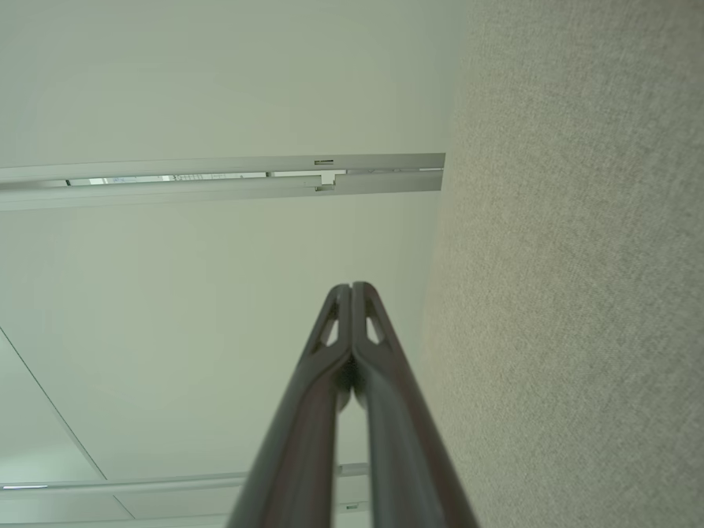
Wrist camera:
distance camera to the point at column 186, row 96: 562mm
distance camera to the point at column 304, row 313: 781mm
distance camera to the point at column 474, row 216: 299mm
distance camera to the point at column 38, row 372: 794mm
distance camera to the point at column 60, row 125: 561mm
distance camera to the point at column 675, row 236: 136mm
